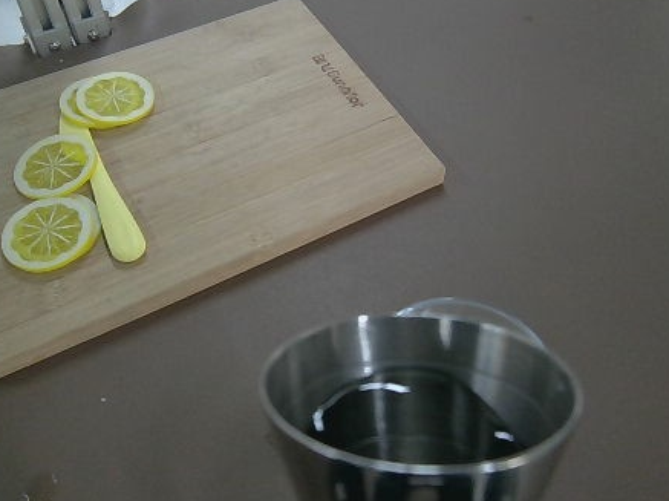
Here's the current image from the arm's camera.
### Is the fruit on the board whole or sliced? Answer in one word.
Sliced

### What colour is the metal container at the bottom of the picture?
The metal container is silver.

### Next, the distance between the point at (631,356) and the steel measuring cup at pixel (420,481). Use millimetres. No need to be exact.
293 millimetres

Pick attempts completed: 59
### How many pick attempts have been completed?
59 pick attempts

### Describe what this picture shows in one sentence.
A wooden board with lemon slices and a yellow utensil lies on a brown surface, with a shiny metal container in the foreground.

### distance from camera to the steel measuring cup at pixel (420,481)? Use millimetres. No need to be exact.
195 millimetres

